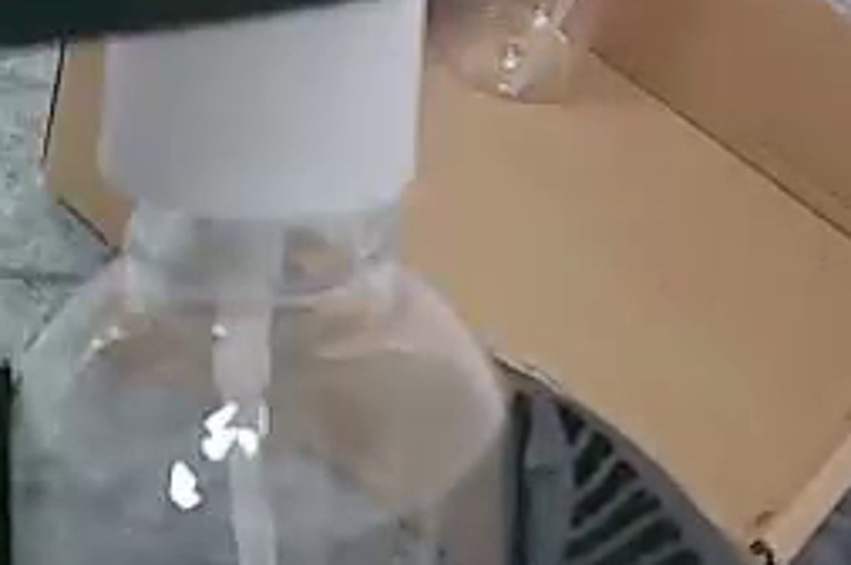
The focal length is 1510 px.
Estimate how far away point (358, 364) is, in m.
0.117
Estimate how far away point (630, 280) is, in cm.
34.2
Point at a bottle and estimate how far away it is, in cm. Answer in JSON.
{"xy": [257, 432], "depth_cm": 11.5}
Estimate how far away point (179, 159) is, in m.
0.108
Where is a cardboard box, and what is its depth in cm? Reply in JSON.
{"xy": [751, 243], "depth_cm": 36.1}
